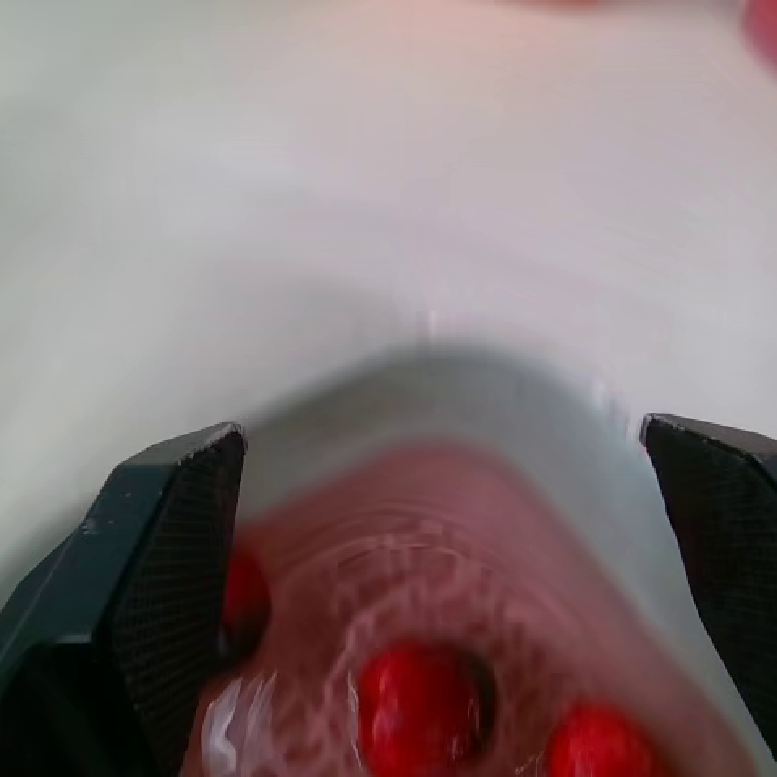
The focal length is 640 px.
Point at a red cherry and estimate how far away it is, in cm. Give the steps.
Position in the image: (596, 743)
Edges: (551, 738), (646, 738)
Size in pixels = 646 − 551 = 95 px
Actual size ≈ 1.9 cm
Depth = focal length × actual size / size in pixels = 640 × 1.9 / 95 = 12.8 cm
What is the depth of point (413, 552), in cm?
16.3
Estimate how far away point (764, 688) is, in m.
0.070
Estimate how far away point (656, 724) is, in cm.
14.1
